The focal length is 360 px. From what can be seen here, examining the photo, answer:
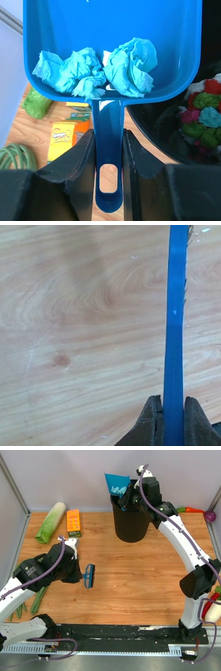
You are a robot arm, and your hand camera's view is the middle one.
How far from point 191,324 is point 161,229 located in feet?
0.334

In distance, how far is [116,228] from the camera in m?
0.360

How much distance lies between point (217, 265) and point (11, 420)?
0.266 m

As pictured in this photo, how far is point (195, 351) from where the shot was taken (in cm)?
38.2

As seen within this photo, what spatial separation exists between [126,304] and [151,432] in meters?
0.277

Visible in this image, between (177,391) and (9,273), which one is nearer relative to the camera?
(177,391)

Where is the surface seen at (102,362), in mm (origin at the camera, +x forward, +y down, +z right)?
(377, 28, -6)

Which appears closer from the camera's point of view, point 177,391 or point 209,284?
point 177,391

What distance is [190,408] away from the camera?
123mm

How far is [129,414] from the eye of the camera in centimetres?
38.7

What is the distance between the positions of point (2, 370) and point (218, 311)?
9.01 inches

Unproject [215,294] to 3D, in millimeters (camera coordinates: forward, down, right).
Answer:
(375, -44, 113)

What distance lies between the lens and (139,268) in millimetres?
366

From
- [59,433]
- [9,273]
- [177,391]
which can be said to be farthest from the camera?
[59,433]

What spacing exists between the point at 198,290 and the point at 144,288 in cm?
5.8

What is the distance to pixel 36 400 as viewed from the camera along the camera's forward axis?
1.239 feet

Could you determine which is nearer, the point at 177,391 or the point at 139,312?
the point at 177,391

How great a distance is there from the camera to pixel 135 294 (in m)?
0.370

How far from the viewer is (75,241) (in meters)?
0.359

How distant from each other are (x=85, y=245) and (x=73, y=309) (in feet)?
0.204

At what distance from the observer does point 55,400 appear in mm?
379

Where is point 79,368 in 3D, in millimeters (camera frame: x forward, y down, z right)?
(376, 34, -30)

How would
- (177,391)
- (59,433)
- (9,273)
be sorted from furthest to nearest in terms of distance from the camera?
(59,433) → (9,273) → (177,391)
